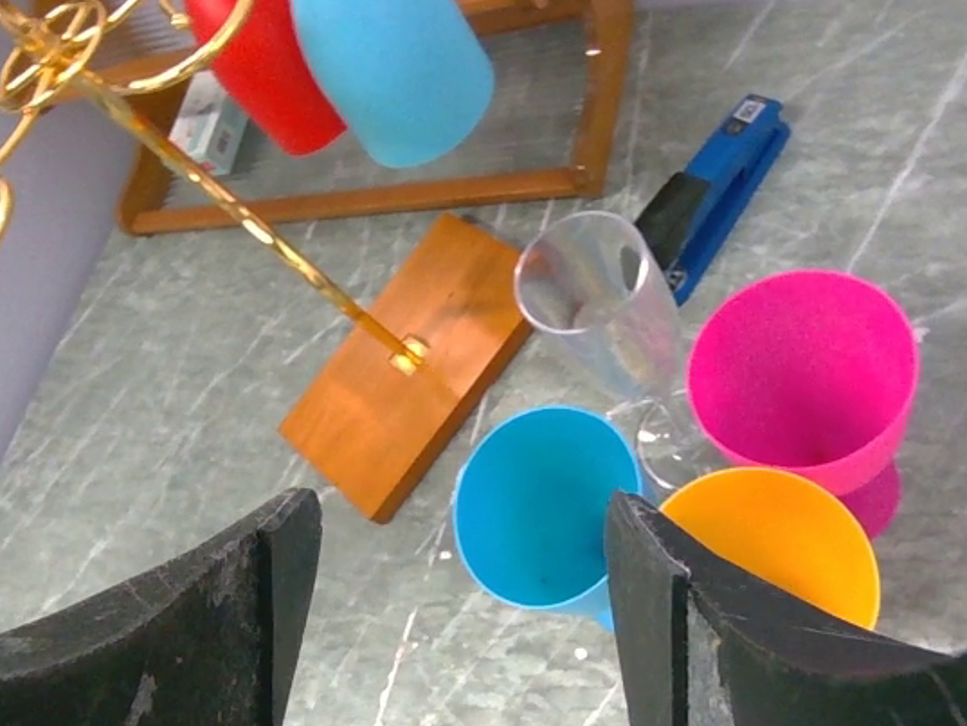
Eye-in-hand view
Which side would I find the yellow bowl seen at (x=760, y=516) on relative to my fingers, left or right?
Right.
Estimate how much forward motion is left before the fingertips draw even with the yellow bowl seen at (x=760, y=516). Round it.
8 cm.
